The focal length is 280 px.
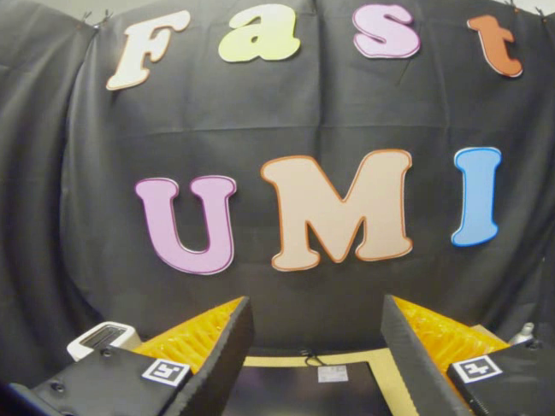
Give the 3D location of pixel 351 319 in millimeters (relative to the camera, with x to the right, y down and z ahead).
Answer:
(190, 356, 692)

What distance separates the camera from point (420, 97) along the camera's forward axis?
0.610 m

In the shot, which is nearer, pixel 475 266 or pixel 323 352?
pixel 475 266

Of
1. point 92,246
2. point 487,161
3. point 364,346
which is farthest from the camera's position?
point 92,246

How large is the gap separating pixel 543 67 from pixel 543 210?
62.2 cm

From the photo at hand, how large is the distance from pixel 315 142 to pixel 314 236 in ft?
0.854

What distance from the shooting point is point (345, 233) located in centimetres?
65.2

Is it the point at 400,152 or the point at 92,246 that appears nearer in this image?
the point at 400,152

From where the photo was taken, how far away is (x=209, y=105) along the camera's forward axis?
68.8 cm

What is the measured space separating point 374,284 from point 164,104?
80.8cm

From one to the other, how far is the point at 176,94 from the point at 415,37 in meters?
0.726

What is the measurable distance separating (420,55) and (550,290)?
1.059 metres

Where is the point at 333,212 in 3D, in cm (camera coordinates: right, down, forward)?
(13.1, 1.2, 64.8)

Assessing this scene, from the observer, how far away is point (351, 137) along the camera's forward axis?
0.638 meters

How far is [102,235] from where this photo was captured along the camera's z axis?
768 mm

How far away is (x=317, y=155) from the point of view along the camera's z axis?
0.650 meters

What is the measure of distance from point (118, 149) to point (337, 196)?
2.163 feet

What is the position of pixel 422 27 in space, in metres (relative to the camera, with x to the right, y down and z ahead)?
(0.409, -0.625, 0.587)

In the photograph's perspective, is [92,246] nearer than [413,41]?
No

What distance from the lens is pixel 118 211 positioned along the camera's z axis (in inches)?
29.65

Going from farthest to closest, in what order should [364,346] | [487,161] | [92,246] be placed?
[92,246] → [364,346] → [487,161]

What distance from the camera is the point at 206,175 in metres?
0.696

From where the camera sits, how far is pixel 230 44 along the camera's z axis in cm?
67.5
